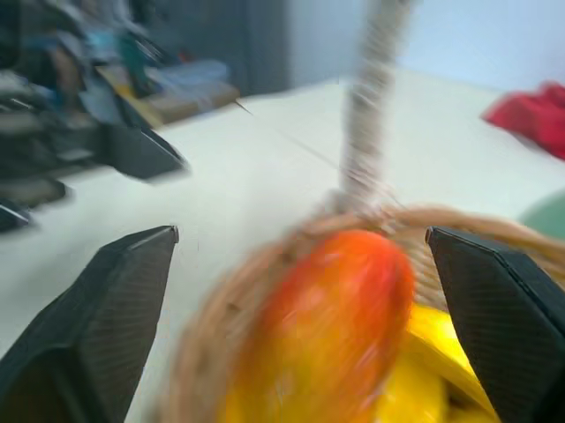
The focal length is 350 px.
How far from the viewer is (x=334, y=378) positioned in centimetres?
10.8

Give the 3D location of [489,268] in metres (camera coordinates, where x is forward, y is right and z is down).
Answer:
(0.073, 0.045, 0.012)

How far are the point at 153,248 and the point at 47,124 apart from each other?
4.40 inches

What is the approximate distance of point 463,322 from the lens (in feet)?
0.27

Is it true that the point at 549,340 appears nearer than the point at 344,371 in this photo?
Yes

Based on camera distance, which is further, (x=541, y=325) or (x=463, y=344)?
(x=463, y=344)

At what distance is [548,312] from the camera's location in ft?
0.19

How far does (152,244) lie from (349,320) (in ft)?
0.22

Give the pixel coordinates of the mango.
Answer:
(336, 308)

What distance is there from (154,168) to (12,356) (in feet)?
0.39

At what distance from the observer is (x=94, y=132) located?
16.8 cm

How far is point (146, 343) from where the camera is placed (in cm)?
7.7

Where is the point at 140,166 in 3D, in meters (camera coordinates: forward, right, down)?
(0.169, -0.067, -0.022)

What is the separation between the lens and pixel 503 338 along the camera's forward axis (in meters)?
0.07

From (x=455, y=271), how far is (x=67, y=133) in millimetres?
168

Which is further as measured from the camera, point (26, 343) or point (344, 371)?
point (344, 371)

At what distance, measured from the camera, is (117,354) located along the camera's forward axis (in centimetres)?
6.4

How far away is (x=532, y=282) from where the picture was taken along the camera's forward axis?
0.213 ft
